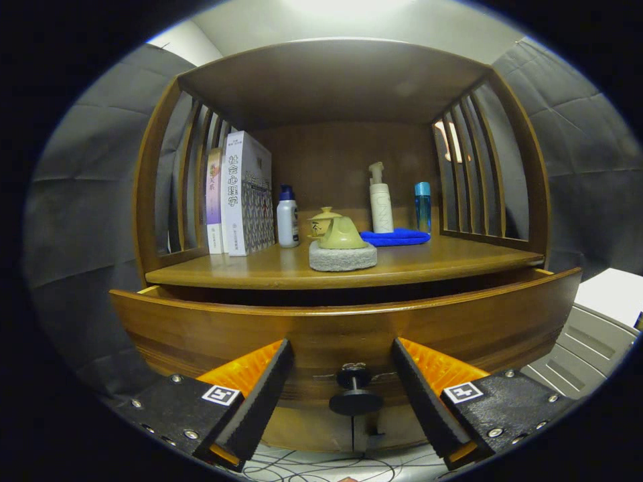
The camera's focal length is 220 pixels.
As far as I can tell, the surface at column 239, row 110 is 0.387 m from the camera.
Comparing the surface at column 475, row 313 and the surface at column 473, row 255, the more distant object is the surface at column 473, row 255.
The surface at column 337, row 249 is at a depth of 0.222 m.
Depth-wise, the surface at column 303, row 117 exceeds the surface at column 249, row 362 by 0.363 m.
